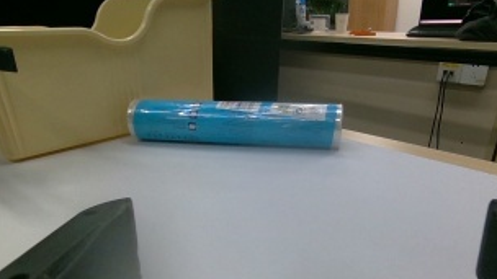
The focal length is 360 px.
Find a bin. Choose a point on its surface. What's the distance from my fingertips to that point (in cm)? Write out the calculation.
Where the fingertips would meet: at (302, 208), depth ≈ 11.2 cm
Bin: at (84, 72), depth ≈ 46.3 cm
Ahead = object depth - fingertip depth = 46.3 - 11.2 = 35.1 cm
Right of the fingertips ≈ -25.7 cm
Down from the fingertips ≈ -15.7 cm
Distance = sqrt(ahead^2 + right^2 + down^2) = sqrt(35.1^2 + (-25.7)^2 + (-15.7)^2) = 46.2 cm
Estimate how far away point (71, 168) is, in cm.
43.4
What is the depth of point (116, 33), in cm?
61.1
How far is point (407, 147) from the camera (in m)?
0.529
